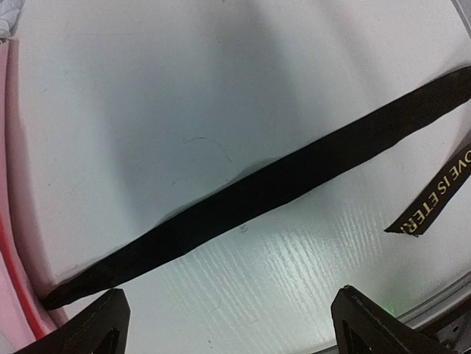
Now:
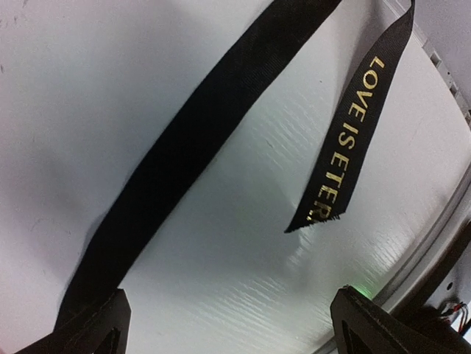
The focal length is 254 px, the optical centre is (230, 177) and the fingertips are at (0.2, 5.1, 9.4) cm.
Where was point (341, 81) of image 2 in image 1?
[454, 147]
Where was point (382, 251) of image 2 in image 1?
[425, 278]
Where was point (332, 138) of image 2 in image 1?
[434, 182]
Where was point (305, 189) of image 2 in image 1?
[408, 208]
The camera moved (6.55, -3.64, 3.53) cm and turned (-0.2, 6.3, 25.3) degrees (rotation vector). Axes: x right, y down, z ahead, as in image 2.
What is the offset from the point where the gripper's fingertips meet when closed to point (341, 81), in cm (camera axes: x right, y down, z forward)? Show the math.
Match in image 1: (454, 147)
Lens distortion: too large to triangulate
Depth by eye ≈ 11.1 cm
Right of the camera ≈ 5.5 cm
Down from the camera ≈ -4.7 cm
From the fingertips = (right, down, depth) - fingertips = (5.5, -4.7, 11.1) - (0.2, 5.1, 9.4) = (5.3, -9.8, 1.7) cm
Between the fingers? no
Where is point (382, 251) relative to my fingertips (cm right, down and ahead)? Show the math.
Match in image 1: (425, 278)
Lens distortion: too large to triangulate
Depth by eye ≈ 13.0 cm
Right of the camera ≈ 9.2 cm
Down from the camera ≈ 4.5 cm
From the fingertips = (right, down, depth) - fingertips = (9.2, 4.5, 13.0) - (0.2, 5.1, 9.4) = (9.0, -0.6, 3.6) cm
Between the fingers? no
